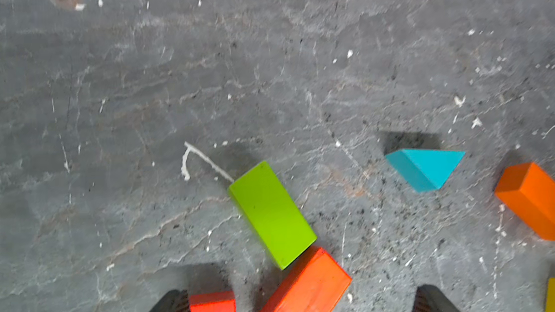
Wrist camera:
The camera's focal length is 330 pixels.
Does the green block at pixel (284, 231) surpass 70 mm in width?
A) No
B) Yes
A
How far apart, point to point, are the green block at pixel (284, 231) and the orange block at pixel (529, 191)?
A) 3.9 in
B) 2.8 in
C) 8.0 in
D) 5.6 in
C
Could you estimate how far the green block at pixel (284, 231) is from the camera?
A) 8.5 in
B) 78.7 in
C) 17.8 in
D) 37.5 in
A
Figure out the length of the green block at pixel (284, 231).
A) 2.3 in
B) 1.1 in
A
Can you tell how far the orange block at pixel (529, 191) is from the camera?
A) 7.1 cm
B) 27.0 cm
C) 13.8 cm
B
